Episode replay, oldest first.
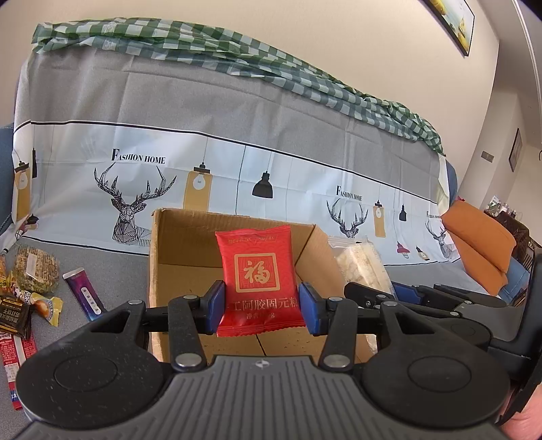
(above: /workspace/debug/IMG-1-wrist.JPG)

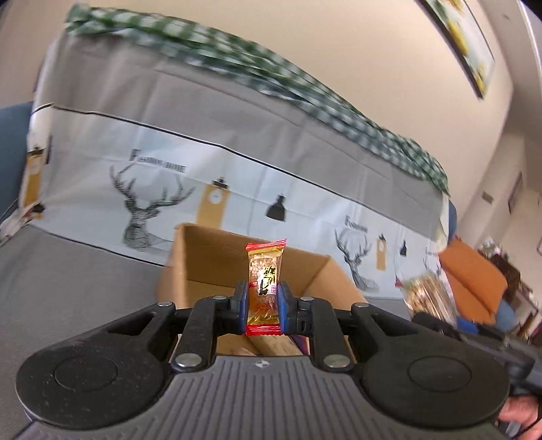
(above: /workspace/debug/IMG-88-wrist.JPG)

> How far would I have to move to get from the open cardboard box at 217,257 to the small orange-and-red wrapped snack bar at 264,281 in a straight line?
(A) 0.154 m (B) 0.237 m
(B) 0.237 m
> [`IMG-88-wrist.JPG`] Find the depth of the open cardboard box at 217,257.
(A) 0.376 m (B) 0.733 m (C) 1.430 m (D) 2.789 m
(A) 0.376 m
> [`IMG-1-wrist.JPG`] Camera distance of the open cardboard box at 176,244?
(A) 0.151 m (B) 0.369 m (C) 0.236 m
(B) 0.369 m
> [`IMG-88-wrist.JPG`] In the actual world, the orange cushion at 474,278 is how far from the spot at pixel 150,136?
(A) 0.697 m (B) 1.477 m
(B) 1.477 m
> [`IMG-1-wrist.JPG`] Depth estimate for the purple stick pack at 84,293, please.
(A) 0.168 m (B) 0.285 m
(B) 0.285 m
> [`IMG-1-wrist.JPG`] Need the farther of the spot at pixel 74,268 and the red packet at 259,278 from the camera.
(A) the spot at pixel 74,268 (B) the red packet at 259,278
(A) the spot at pixel 74,268
